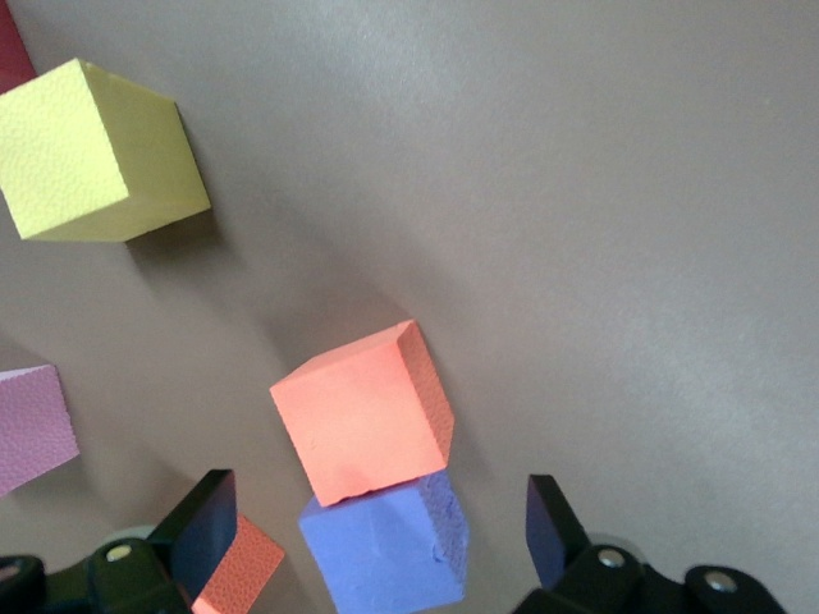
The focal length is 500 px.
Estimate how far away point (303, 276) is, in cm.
27.2
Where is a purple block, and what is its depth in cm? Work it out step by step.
Pixel: (39, 441)
Edges: (39, 367), (39, 475)
Span in the image = 475 - 367 = 108 px
Physical span ≈ 6.2 cm
Distance from the camera = focal length * physical span / span in the image = 500 * 6.2 / 108 = 28.7 cm
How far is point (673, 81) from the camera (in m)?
0.230
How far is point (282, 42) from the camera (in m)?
0.255
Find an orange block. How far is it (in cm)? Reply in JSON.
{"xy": [365, 412], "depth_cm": 21.4}
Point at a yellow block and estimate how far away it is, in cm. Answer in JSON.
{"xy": [97, 166], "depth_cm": 20.9}
